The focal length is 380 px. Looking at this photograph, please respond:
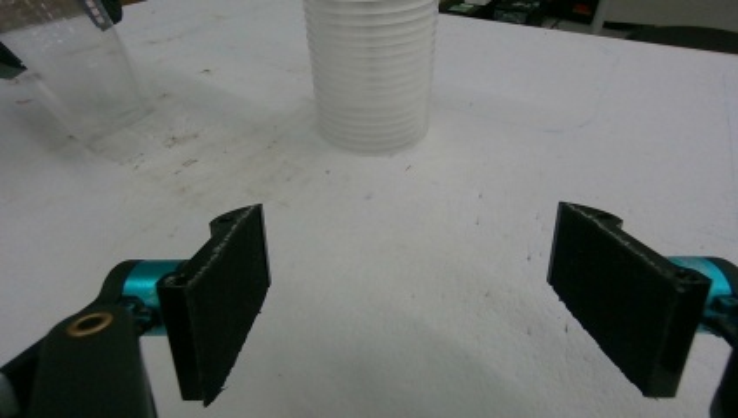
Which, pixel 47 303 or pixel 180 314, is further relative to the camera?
pixel 47 303

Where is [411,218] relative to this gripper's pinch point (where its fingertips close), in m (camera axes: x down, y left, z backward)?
(-0.004, -0.011, -0.064)

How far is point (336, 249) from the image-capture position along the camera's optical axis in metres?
0.163

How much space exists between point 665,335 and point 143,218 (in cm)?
20.0

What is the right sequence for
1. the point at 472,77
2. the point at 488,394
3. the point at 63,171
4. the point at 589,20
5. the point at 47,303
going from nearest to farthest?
the point at 488,394
the point at 47,303
the point at 63,171
the point at 472,77
the point at 589,20

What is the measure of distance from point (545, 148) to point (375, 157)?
100mm

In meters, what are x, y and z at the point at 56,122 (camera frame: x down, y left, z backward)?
(-0.061, 0.218, -0.263)

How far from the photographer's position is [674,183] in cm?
19.4

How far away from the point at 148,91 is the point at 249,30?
0.154 meters

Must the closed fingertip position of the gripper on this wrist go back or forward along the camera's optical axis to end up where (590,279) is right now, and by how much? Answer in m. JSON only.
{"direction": "back", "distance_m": 0.027}

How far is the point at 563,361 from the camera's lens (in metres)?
0.124

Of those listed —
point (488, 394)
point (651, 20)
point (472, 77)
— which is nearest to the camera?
point (488, 394)

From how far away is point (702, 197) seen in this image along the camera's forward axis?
7.31 inches

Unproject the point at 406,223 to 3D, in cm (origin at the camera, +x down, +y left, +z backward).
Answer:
(0.6, -1.8, -17.4)

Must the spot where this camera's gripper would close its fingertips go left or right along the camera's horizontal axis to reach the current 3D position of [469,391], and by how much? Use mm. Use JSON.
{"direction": "right", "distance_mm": 23}

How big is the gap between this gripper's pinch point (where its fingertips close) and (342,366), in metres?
0.049

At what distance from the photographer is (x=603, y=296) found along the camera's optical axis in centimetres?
8.2

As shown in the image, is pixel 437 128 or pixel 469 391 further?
pixel 437 128

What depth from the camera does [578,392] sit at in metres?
0.117

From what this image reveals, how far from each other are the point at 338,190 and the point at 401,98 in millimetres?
59

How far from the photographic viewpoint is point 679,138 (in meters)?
0.227

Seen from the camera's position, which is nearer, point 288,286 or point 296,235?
point 288,286

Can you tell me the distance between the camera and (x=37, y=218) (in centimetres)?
18.6

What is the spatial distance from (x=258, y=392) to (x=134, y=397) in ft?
0.278

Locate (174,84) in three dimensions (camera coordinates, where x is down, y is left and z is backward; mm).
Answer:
(-101, 155, -303)

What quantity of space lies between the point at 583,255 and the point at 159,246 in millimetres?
165

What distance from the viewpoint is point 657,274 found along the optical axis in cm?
6.7
